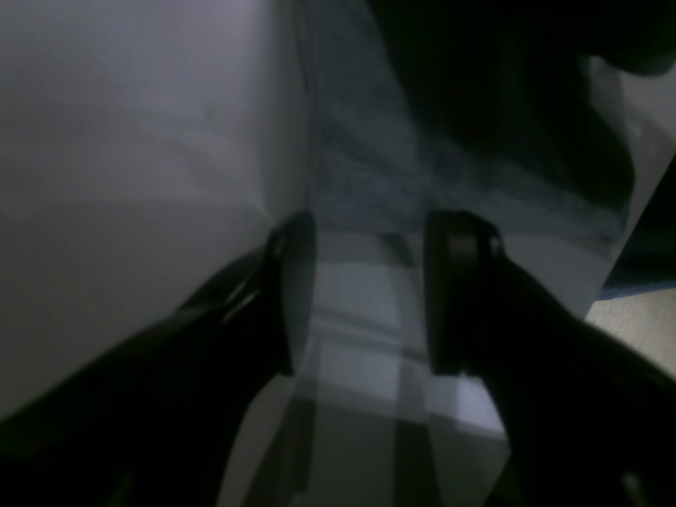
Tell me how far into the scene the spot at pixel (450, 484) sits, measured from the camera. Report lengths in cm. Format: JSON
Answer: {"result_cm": 16.0}
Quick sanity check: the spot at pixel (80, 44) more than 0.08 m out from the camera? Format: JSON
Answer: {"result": true}
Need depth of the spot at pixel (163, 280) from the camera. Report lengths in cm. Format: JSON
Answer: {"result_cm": 14.5}
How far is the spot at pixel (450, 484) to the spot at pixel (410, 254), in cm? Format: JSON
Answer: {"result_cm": 10.1}
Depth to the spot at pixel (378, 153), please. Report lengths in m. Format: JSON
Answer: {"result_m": 0.165}
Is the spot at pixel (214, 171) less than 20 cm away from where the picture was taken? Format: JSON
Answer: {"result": true}
